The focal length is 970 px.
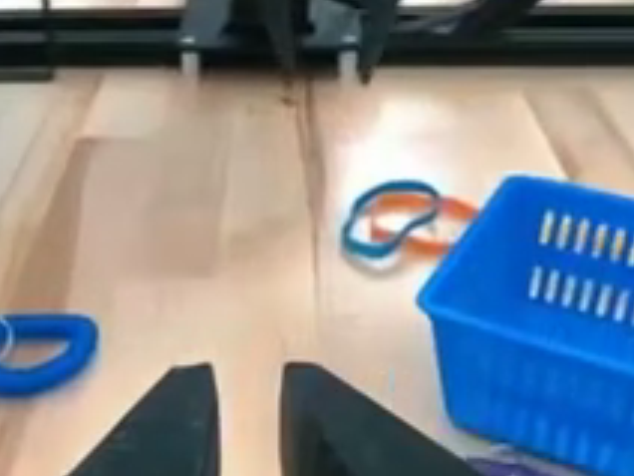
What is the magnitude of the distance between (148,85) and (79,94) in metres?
0.048

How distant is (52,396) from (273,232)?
0.158m

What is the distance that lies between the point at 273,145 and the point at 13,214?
0.526 ft

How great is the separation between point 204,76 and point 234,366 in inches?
12.59

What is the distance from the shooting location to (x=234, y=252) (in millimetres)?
474

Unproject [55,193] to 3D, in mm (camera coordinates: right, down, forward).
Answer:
(-145, -25, 521)

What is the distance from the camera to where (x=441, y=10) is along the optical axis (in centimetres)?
73.0

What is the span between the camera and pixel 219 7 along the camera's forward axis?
2.334 ft

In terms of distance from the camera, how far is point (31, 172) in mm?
542

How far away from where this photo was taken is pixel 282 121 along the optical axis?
0.606 metres

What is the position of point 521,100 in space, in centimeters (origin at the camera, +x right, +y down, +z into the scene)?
(12.6, -8.7, 64.0)

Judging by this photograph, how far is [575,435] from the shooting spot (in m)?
0.345

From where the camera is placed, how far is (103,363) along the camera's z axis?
0.395m

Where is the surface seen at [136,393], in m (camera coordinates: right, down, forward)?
(-0.073, 0.062, 0.379)

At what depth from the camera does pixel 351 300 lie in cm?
44.3

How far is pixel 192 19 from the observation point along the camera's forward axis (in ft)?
2.268

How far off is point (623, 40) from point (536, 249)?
1.046ft

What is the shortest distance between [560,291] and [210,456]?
36.6 cm
